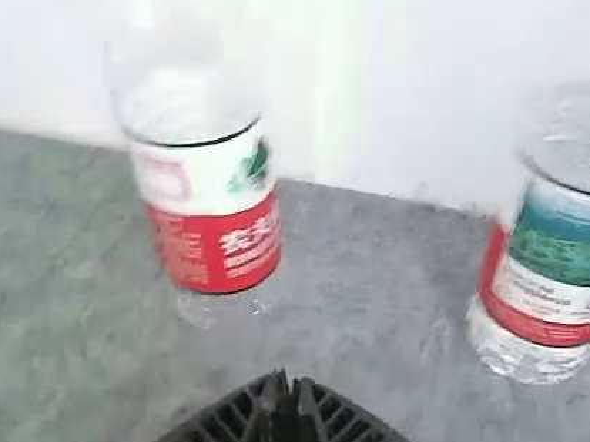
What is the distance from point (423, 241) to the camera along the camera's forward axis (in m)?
0.336

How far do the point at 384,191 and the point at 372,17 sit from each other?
0.111 meters

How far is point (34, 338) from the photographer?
0.311 metres

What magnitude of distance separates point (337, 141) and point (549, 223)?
183mm

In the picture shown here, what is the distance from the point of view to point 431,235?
0.338 m

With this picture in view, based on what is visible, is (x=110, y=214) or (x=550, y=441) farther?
(x=110, y=214)

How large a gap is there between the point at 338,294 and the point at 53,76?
260 millimetres

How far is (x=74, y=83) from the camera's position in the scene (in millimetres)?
443

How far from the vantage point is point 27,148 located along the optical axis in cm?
40.1

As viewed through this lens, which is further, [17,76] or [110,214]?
[17,76]

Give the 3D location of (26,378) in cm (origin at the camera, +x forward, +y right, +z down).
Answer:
(29.7, -12.4, 7.3)

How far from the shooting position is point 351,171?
41.3 centimetres

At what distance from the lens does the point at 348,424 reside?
108mm

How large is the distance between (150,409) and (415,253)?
5.95 inches

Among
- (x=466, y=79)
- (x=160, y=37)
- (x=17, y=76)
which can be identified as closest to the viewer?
(x=160, y=37)

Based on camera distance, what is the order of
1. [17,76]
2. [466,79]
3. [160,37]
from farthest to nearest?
[17,76]
[466,79]
[160,37]

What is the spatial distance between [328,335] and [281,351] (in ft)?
0.077

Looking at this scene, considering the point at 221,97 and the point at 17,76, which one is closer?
the point at 221,97

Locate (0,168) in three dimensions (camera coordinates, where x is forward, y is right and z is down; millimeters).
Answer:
(391, -174, -30)

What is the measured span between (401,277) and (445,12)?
138 millimetres

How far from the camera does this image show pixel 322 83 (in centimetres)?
38.0

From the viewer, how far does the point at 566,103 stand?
0.213 metres

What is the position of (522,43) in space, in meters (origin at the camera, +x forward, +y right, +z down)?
(0.339, 0.118, -0.091)
